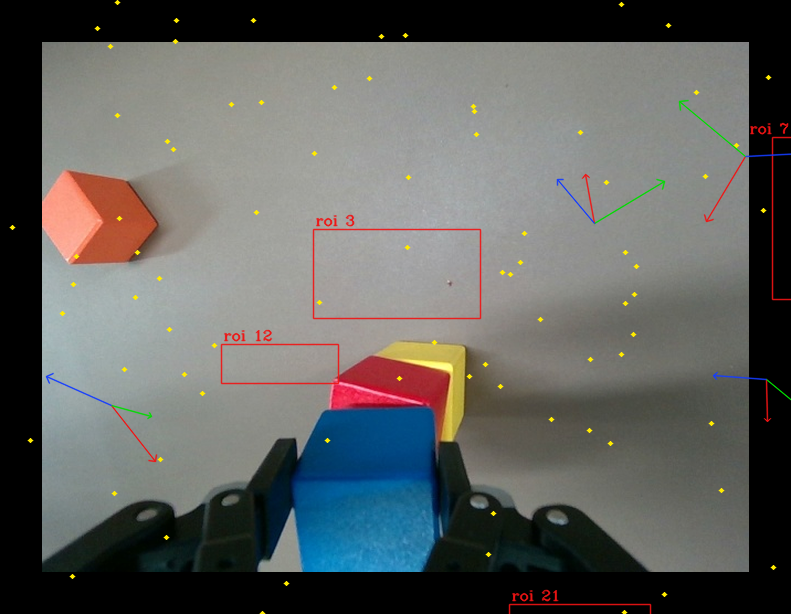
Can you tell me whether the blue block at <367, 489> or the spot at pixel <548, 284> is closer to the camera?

the blue block at <367, 489>

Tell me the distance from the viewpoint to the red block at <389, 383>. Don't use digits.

eight inches

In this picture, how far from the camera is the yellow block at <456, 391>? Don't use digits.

ten inches

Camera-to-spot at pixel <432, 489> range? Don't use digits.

five inches

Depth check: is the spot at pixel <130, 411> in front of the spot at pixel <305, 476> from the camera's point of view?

no

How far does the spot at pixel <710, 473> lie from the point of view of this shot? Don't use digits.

ten inches

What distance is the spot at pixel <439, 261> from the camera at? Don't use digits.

eleven inches

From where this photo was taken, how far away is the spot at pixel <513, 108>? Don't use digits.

ten inches

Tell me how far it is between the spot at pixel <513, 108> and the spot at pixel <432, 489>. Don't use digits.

nine inches

